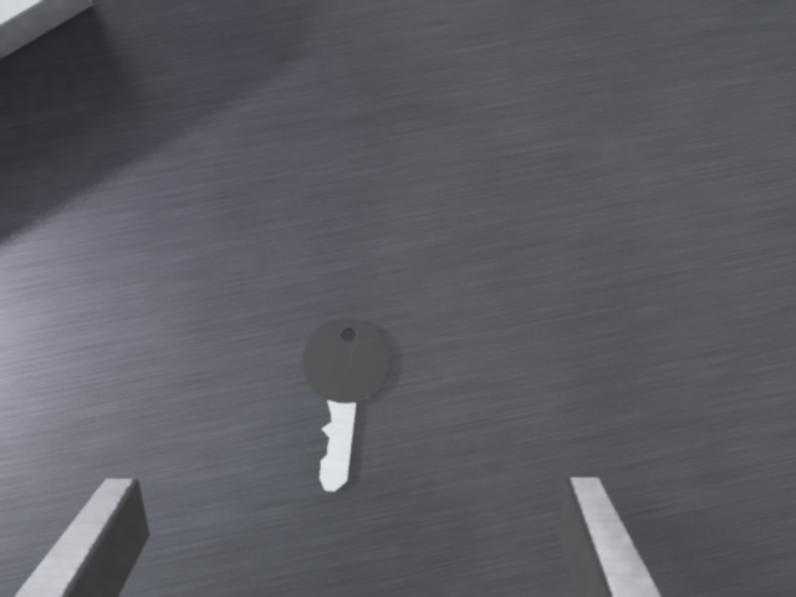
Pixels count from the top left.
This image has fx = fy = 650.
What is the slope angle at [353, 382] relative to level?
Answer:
0 deg
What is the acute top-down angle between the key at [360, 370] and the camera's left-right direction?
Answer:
80 deg
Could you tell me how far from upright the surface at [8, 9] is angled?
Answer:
57 deg
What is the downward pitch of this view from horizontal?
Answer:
80 deg
